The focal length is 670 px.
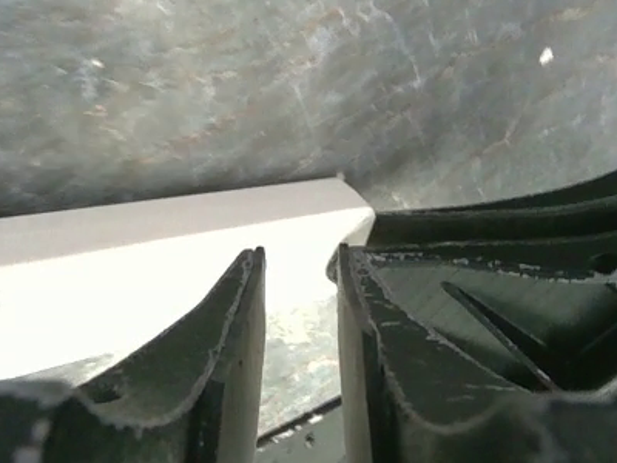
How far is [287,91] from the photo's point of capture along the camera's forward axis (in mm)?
190

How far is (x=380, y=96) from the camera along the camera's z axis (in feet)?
0.696

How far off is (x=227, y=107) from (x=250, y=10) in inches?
1.08

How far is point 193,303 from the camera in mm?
110

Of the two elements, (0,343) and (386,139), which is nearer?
(0,343)

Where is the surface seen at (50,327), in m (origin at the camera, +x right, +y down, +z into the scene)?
(-0.063, 0.023, 0.163)

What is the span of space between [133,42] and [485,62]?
0.428 feet

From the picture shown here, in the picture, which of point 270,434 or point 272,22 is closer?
point 272,22

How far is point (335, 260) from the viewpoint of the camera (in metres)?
0.213

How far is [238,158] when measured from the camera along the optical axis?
19.4cm

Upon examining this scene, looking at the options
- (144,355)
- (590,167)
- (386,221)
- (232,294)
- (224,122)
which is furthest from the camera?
(590,167)

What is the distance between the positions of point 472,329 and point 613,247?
0.158 feet

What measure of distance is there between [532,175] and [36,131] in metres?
0.215

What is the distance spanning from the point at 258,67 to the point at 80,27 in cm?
5.0

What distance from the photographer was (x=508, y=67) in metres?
0.241

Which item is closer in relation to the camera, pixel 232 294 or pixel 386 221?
pixel 232 294

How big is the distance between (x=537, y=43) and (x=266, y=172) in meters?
0.118

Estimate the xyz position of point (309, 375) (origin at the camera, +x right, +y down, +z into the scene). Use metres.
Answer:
(0.000, 0.060, 0.284)

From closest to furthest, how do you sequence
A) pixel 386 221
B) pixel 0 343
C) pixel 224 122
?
1. pixel 0 343
2. pixel 224 122
3. pixel 386 221

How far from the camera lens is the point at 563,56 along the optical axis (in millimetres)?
256

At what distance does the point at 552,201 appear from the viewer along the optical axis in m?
0.208

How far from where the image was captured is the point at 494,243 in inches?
7.79

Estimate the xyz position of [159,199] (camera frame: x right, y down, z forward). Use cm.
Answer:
(-4.0, -0.9, 17.8)
